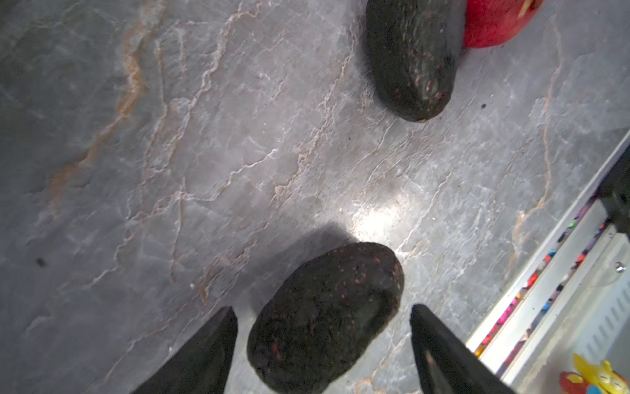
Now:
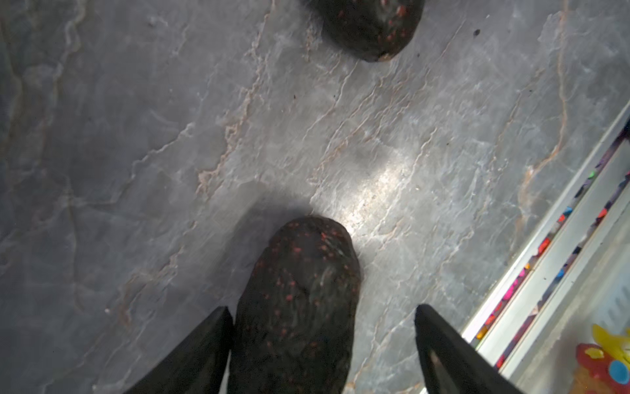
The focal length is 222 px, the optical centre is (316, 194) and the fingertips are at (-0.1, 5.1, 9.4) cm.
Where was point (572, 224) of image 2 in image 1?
[556, 264]
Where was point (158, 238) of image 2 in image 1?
[239, 232]
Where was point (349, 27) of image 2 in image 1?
[401, 99]
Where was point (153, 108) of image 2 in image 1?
[251, 135]
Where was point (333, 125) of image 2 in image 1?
[375, 162]
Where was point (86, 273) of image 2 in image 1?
[182, 253]
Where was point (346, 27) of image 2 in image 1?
[399, 99]
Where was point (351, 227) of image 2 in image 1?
[382, 242]
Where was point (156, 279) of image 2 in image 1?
[232, 265]
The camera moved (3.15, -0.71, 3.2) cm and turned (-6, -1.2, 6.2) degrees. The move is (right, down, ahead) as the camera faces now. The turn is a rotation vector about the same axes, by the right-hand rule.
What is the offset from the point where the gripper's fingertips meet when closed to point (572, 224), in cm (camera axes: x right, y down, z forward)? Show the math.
Same point in image 1: (556, 264)
Lens distortion: small, but non-square pixels can throw off triangulation
Estimated depth ≈ 16.2 cm
Right of the camera = (x − centre x) × depth / focal length = (572 − 316) × 16.2 / 222 = 18.7 cm
Down from the camera = (y − centre y) × depth / focal length = (224 − 194) × 16.2 / 222 = 2.2 cm
Offset = (right, down, depth) − fingertips = (18.7, 2.2, 16.2) − (-0.1, 5.1, 9.4) = (18.8, -2.9, 6.8) cm
Between the fingers? no
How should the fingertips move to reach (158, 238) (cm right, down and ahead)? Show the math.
Same point in image 1: (239, 232)
Lens distortion: small
Corrected for the turn = (239, 232) rotated by (6, 1.2, -6.2) degrees = (248, 216)
Shift in x = 248 − 158 = 90 px
Pixels from centre = 248 − 316 = -68 px
Depth = (focal length × move right − pixels from centre × move ahead) / shift = (222 × 3.15 − (-68) × 3.2) / 90 = (699.3 − (-217.6)) / 90 = 916.9 / 90 = 10.2 cm
Right of the camera = (x − centre x) × depth / focal length = (158 − 316) × 10.2 / 222 = -7.3 cm
Down from the camera = (y − centre y) × depth / focal length = (238 − 194) × 10.2 / 222 = 2.0 cm
Offset = (right, down, depth) − fingertips = (-7.3, 2.0, 10.2) − (-0.1, 5.1, 9.4) = (-7.2, -3.1, 0.8) cm
Between the fingers? no
